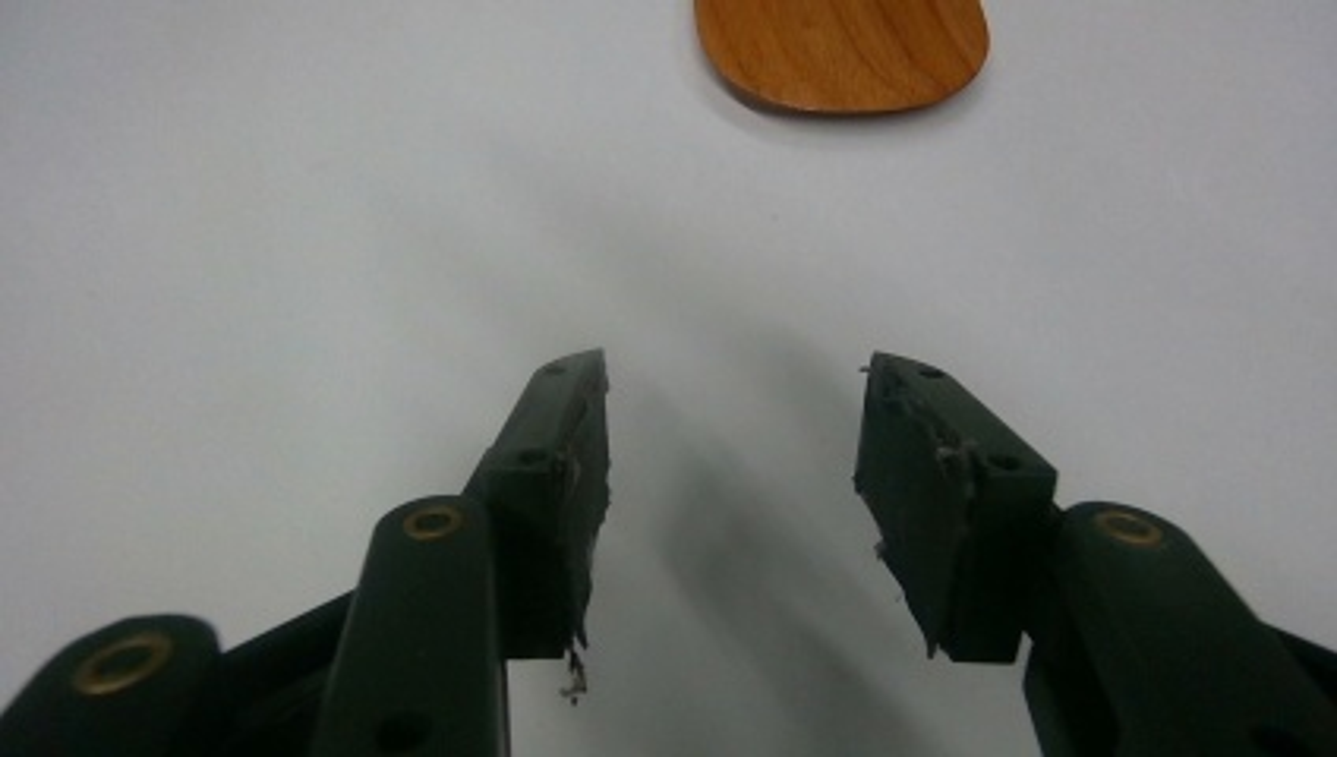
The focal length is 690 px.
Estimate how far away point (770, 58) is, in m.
0.174
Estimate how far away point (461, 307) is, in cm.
15.2
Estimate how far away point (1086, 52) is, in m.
0.187
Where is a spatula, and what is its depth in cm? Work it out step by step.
Location: (846, 48)
Edges: (707, 58), (985, 58)
Span in the image = 985 - 707 = 278 px
Actual span ~ 7.2 cm
Depth = focal length * actual span / span in the image = 690 * 7.2 / 278 = 17.9 cm
